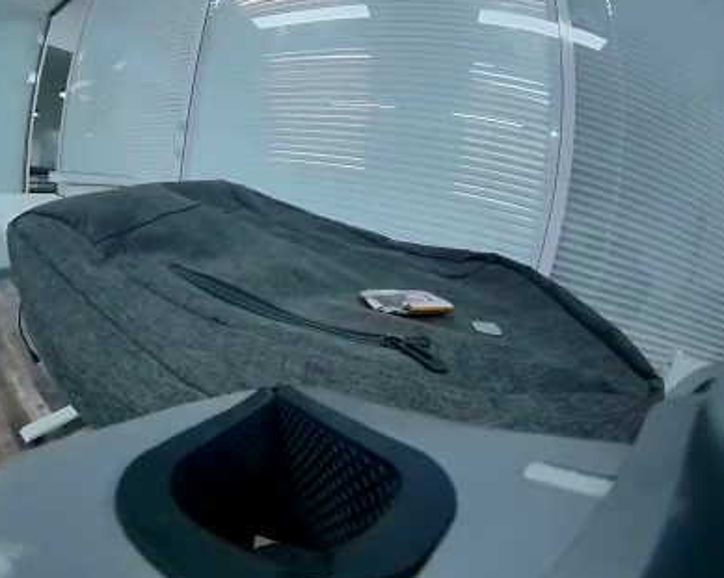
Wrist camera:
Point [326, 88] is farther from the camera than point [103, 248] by 21.4 inches.
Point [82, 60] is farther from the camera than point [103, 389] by 26.3 inches.
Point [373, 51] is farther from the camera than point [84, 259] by 20.3 inches.
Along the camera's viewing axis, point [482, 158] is 25.7 inches out.
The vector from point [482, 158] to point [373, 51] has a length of 15.8 inches.
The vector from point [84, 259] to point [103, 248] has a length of 0.8 inches.
